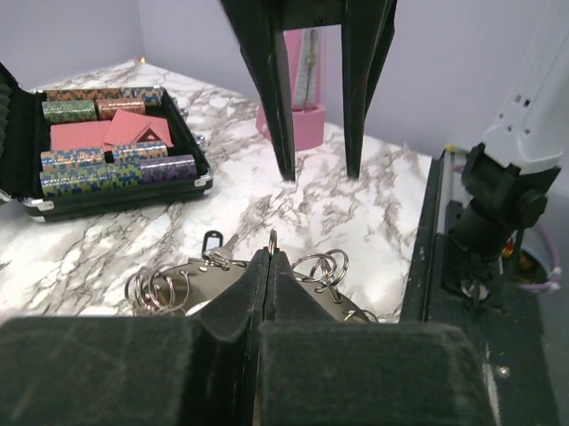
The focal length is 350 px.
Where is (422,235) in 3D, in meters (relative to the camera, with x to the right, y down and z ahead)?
(0.193, 0.032, 0.487)

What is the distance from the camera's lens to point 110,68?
0.77m

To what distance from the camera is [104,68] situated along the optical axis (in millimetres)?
769

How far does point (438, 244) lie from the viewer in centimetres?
47.2

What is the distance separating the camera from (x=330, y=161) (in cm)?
60.0

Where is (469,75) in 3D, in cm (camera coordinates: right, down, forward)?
(33.2, -24.7, 62.5)

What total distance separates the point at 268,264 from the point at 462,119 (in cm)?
67.7

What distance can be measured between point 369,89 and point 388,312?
0.937ft

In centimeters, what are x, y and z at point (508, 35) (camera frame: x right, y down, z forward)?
(36.8, -29.2, 57.1)

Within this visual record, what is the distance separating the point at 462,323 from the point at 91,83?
0.76 m

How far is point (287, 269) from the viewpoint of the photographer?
0.394 feet

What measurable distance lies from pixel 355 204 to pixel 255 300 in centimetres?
43.9

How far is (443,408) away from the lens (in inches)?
1.12

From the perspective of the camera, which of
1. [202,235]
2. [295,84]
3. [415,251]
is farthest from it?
[295,84]

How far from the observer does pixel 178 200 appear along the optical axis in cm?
45.7

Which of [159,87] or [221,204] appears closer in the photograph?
[221,204]

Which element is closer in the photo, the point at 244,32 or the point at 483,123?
the point at 244,32

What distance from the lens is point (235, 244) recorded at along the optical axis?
0.41m

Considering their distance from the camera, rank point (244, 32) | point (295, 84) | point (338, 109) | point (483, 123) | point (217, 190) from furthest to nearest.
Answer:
point (338, 109) → point (483, 123) → point (295, 84) → point (217, 190) → point (244, 32)

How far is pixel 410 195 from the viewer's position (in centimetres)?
55.7

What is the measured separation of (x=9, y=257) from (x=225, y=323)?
1.255 ft

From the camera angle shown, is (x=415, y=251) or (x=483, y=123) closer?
(x=415, y=251)

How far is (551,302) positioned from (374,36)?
0.45 m
